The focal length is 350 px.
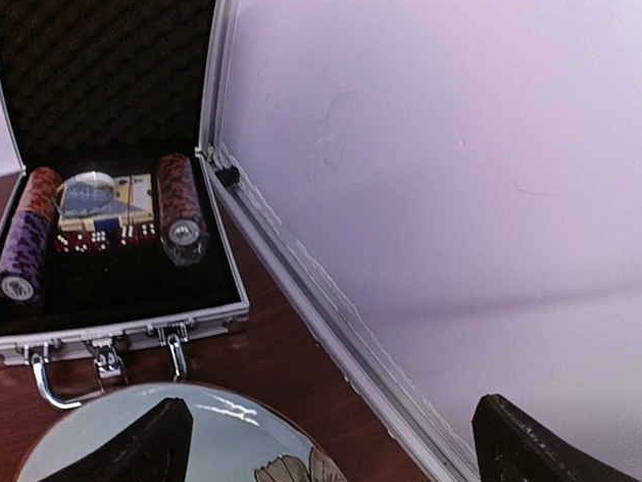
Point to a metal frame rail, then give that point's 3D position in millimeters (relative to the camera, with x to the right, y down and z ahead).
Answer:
(332, 322), at (10, 73, 305)

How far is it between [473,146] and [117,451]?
8.38 inches

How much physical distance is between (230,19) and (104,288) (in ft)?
1.148

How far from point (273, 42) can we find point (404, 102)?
19.0 centimetres

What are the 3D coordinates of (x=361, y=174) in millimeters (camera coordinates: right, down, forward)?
(32, -53, 270)

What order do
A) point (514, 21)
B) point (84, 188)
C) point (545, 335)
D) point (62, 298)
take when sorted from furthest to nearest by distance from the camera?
point (84, 188) → point (62, 298) → point (545, 335) → point (514, 21)

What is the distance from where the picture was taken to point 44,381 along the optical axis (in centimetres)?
15.5

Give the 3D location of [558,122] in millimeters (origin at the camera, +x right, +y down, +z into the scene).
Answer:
(119, -60, 138)

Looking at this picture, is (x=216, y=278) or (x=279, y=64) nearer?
(x=216, y=278)

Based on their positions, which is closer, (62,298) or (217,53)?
(62,298)

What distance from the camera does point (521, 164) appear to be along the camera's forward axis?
0.163 meters

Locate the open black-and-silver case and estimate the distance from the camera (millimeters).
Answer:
(118,311), 192 millimeters

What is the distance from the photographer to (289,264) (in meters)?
0.358

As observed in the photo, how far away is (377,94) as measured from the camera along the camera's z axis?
9.30 inches

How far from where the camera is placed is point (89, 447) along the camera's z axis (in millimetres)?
141

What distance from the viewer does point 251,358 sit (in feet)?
0.762

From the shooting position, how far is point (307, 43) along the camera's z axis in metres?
0.282

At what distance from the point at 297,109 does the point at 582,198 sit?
26.0 cm

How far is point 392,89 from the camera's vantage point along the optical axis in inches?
8.78
